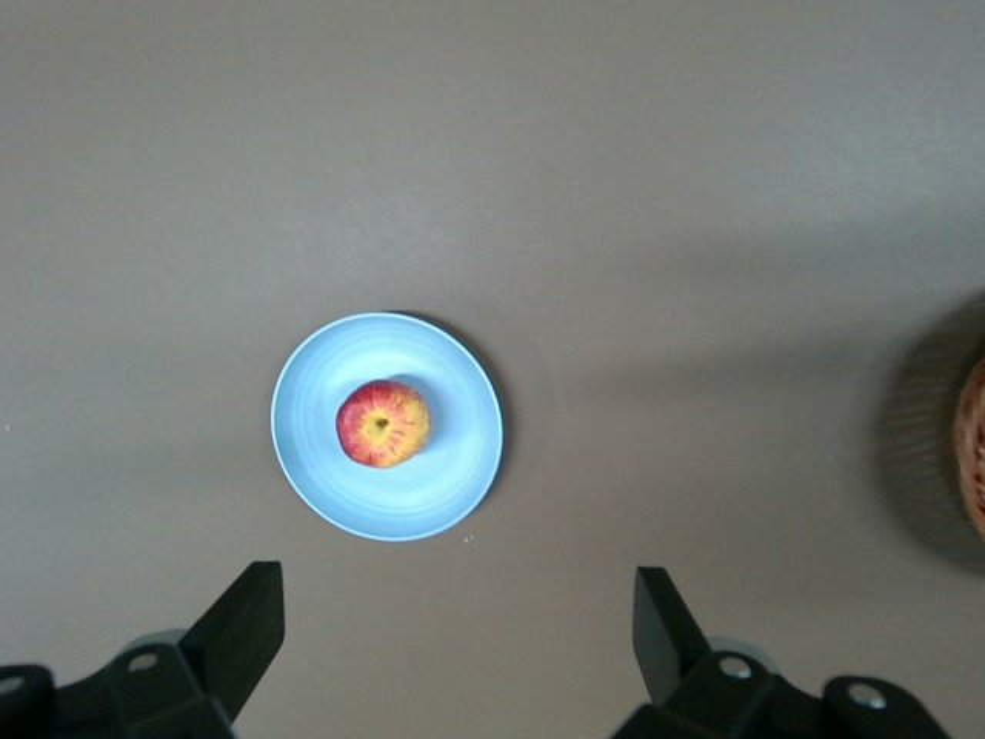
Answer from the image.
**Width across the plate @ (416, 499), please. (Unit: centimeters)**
approx. 19.9 cm

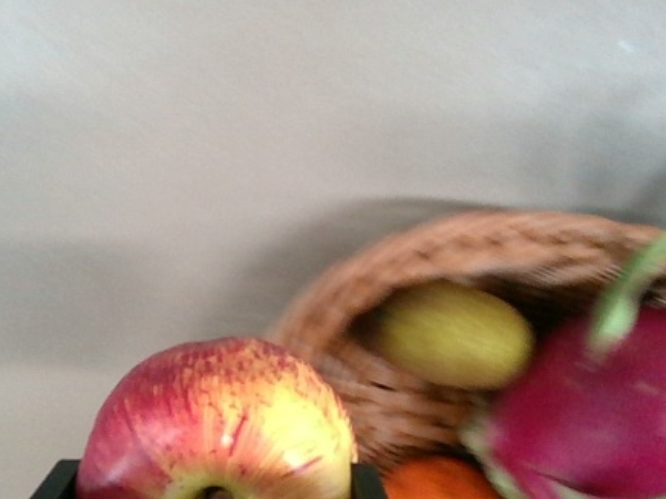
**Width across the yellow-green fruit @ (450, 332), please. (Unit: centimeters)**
approx. 4.5 cm

